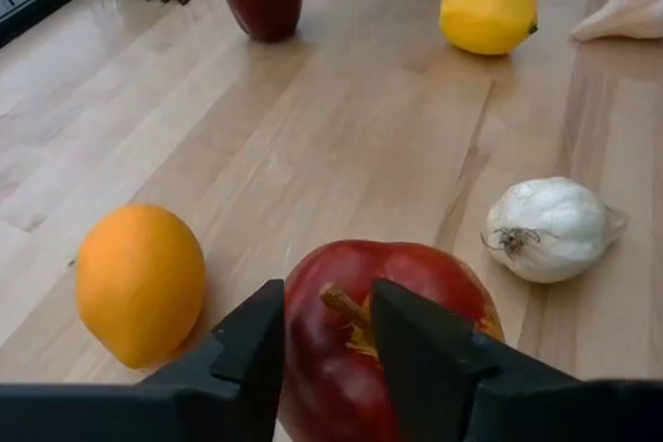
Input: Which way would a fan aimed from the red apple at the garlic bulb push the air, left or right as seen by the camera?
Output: Right
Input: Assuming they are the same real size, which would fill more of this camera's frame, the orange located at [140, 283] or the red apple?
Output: The red apple
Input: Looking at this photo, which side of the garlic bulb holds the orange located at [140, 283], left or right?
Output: Left
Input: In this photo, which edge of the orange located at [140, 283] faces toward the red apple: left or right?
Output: Right
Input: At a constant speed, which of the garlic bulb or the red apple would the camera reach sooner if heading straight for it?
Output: The red apple
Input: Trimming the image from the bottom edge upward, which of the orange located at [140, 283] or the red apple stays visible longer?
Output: The orange
